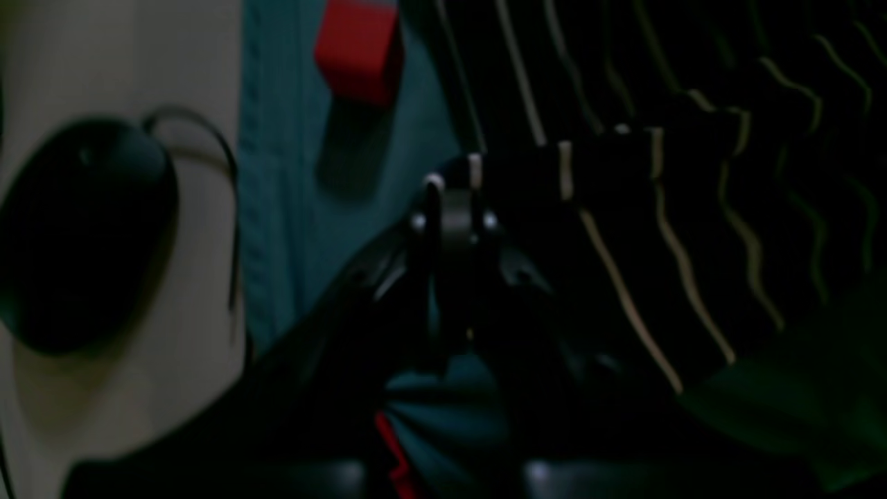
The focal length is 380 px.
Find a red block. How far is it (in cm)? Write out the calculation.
Position in the image: (358, 49)
Edges: (316, 42), (403, 59)
Apparent span = √((403 - 316)² + (59 - 42)²) = 89 px
Physical span ≈ 3.8 cm
Distance = focal length · physical span / apparent span = 380 · 3.8 / 89 = 16.2 cm
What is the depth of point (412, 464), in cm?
16.0
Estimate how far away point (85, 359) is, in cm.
17.2
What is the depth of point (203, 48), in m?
0.19
